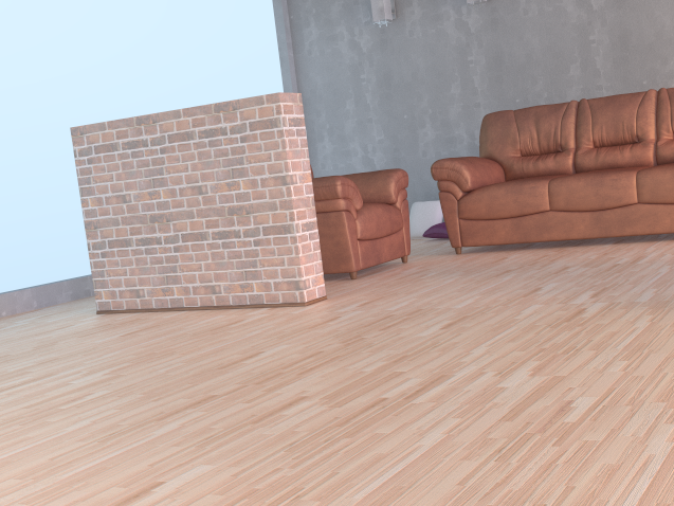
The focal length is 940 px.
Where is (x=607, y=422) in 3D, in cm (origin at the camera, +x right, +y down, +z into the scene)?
(62, 39, 210)

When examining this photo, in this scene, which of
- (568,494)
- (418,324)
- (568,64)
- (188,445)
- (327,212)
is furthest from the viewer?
(568,64)

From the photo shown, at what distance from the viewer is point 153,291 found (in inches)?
204

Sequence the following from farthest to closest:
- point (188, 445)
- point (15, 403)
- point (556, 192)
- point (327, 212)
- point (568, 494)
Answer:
point (556, 192), point (327, 212), point (15, 403), point (188, 445), point (568, 494)

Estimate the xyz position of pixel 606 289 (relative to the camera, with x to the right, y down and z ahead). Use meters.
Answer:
(1.18, 0.16, 4.04)

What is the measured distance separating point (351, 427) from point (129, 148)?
3172 millimetres

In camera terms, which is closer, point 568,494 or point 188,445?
point 568,494

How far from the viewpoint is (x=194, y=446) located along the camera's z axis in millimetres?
2363

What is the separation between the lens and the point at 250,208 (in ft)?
15.7

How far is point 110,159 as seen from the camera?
5211mm

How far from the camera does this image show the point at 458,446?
208cm

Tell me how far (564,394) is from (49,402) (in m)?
1.69

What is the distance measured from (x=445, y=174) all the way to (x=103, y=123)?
2.27m

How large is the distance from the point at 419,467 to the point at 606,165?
15.6 feet

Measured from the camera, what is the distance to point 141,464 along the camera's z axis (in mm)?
2263

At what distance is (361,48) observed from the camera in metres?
8.43

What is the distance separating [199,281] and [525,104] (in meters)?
3.81

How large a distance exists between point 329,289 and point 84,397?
228cm

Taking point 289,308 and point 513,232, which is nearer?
point 289,308

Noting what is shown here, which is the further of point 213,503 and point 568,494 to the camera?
point 213,503

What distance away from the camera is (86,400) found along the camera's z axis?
121 inches

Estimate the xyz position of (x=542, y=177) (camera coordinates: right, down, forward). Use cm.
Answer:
(138, -51, 624)

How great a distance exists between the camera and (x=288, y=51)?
8.74 meters
